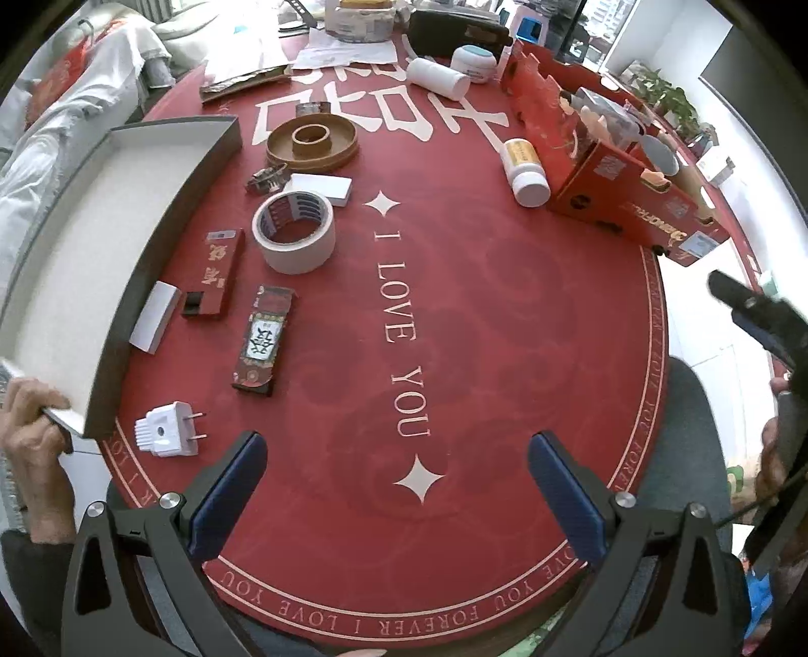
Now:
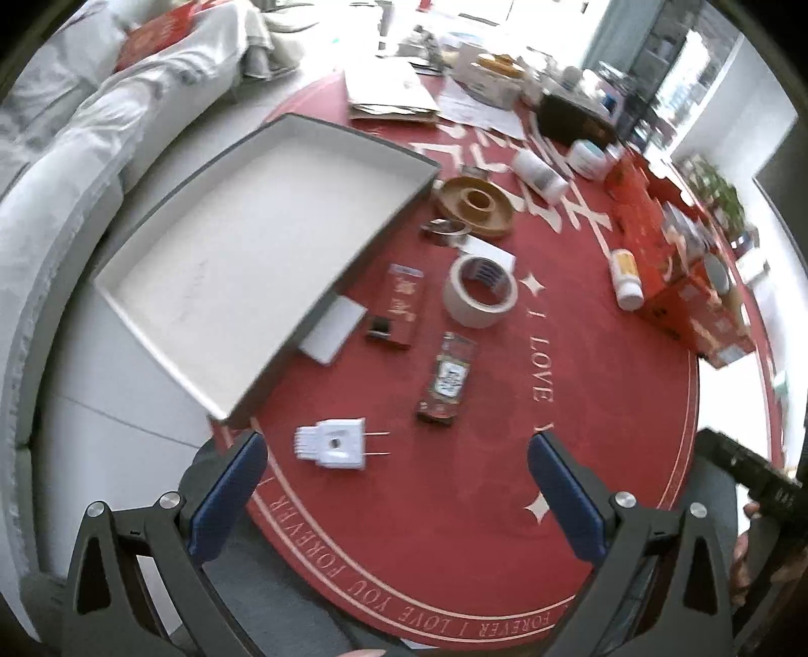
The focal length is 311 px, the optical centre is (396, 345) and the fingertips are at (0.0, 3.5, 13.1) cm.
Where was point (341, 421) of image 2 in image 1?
[162, 408]
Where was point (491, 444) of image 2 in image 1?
[330, 406]
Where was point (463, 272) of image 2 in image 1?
[273, 216]
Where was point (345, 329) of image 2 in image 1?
[160, 314]
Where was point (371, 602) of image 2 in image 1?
[245, 594]
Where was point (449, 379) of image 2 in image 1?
[260, 340]
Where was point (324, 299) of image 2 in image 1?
[130, 294]
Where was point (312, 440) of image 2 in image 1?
[147, 432]
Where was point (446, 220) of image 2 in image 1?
[270, 167]
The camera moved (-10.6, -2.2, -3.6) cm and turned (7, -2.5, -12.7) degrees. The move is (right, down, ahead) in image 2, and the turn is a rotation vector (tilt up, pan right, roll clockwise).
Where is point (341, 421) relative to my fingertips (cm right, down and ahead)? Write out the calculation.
In image 1: (162, 408)
Lens distortion: too large to triangulate
Depth ≈ 18.0 cm
Right of the camera ≈ -3.3 cm
Down from the camera ≈ 4.5 cm
Offset = (right, down, depth) − fingertips = (-3.3, 4.5, 18.0) − (0.0, 3.5, 13.1) = (-3.3, 1.0, 4.9) cm
Between the fingers? no
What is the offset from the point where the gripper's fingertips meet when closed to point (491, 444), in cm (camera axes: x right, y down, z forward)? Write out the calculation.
In image 1: (330, 406)
Lens distortion: small
Without the rotation = (330, 406) rotated by (-7, 2.5, 12.7) degrees = (326, 430)
Parallax in x = 326 − 491 = -165 px
Pixels from centre = 326 − 396 = -70 px
Depth = (focal length × move right − pixels from centre × move ahead) ÷ parallax = (311 × (-10.6) − (-70) × (-3.6)) ÷ (-165) = (-3296.6 − 252) ÷ (-165) = -3548.6 ÷ (-165) = 21.5 cm
Right of the camera ≈ 7.0 cm
Down from the camera ≈ 7.4 cm
Offset = (right, down, depth) − fingertips = (7.0, 7.4, 21.5) − (0.0, 3.5, 13.1) = (7.0, 3.9, 8.4) cm
Between the fingers? no
